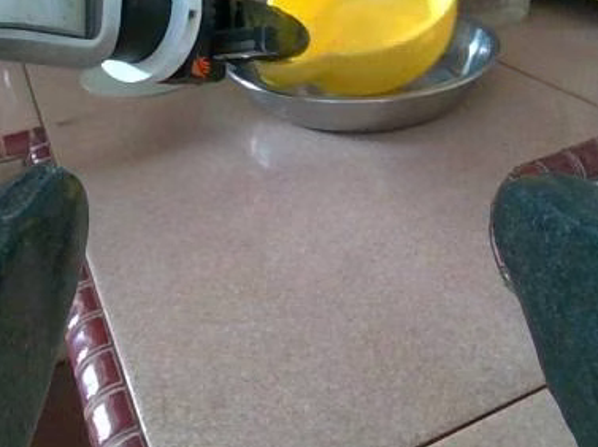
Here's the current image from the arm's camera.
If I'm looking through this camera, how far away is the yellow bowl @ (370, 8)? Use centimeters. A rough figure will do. It's about 38 cm away.
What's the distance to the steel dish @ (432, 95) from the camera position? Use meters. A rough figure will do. I'd say 0.32 m.
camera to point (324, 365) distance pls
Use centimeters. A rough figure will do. Estimated at 23 cm.
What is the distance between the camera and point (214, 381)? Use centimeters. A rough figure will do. That's 22 cm.
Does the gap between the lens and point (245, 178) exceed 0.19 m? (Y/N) Y
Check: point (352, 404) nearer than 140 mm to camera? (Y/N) N
